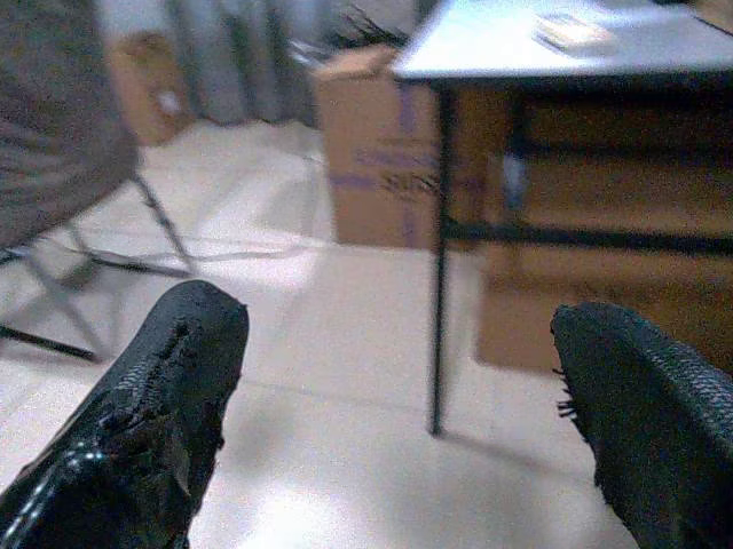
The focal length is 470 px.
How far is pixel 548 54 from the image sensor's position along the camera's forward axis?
1.855ft

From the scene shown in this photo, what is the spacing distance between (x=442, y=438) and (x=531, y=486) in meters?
0.179

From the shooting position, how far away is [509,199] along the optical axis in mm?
812

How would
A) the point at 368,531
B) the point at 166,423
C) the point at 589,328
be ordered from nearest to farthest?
the point at 166,423, the point at 589,328, the point at 368,531

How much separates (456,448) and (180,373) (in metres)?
0.914

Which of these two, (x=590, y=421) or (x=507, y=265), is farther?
(x=507, y=265)

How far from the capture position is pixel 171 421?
0.065 meters

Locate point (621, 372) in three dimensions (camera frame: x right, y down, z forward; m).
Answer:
(0.042, 0.017, 0.077)

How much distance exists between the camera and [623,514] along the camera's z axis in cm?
8.0

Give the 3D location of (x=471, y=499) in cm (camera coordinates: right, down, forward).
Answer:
(18.5, 41.1, 82.3)

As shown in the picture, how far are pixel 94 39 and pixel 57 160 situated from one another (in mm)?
259

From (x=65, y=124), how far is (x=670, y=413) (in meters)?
1.133

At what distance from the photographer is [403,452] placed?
89.7 centimetres

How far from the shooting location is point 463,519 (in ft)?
2.621

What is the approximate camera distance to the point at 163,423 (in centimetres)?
6.4

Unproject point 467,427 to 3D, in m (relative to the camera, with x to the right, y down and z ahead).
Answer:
(0.201, 0.317, 0.927)

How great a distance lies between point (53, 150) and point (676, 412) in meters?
1.135

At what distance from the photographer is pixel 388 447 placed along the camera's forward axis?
2.978ft

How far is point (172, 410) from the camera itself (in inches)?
2.59

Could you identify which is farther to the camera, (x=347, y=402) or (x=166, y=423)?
(x=347, y=402)

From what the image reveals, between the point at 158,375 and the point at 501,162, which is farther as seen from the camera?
the point at 501,162

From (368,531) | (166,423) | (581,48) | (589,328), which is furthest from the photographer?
(368,531)
